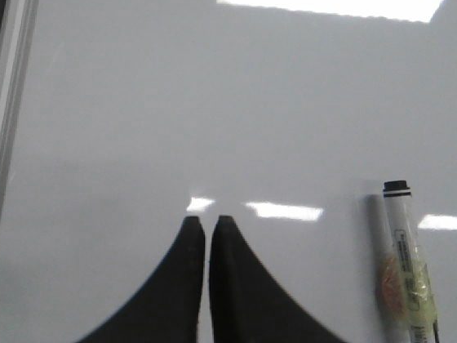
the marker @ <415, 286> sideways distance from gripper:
Right: 0.117 m.
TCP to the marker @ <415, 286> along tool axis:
0.085 m.
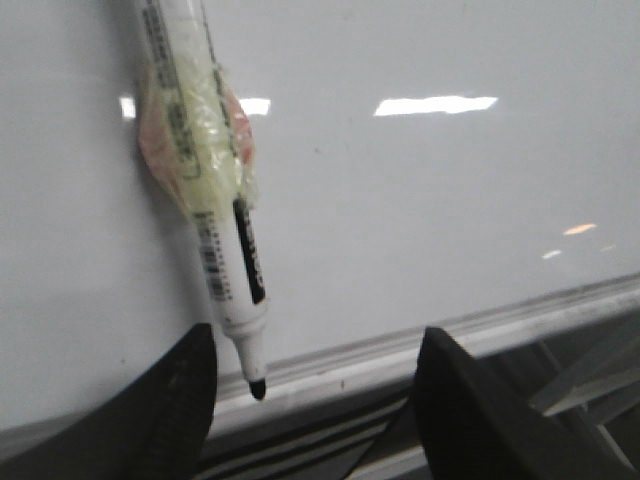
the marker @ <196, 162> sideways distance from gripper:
Left: 0.028 m.
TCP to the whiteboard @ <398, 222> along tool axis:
0.078 m.
